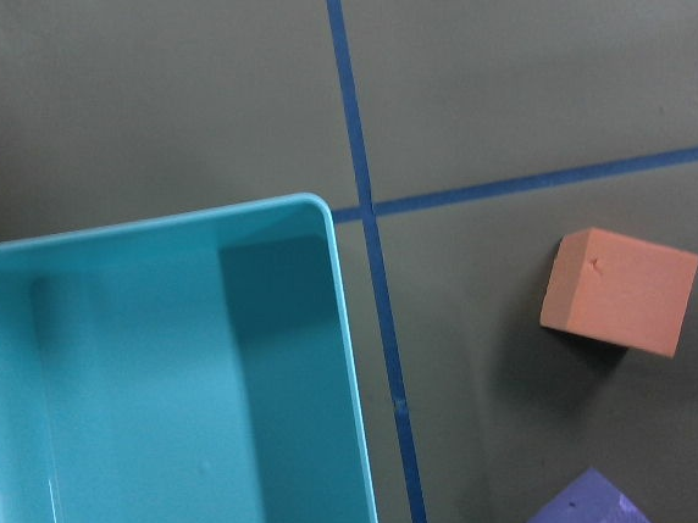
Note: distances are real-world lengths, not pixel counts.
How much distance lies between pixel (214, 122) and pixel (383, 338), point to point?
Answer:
Roughly 19.5 cm.
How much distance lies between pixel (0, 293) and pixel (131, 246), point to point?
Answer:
Roughly 11.0 cm.
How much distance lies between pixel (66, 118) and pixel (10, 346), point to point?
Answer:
Roughly 16.7 cm.
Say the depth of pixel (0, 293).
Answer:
Around 37.9 cm.
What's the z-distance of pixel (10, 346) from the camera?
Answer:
It's about 38.2 cm away.
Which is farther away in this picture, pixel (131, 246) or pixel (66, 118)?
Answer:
Pixel (66, 118) is further away.
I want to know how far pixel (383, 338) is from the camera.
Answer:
Approximately 39.5 cm.
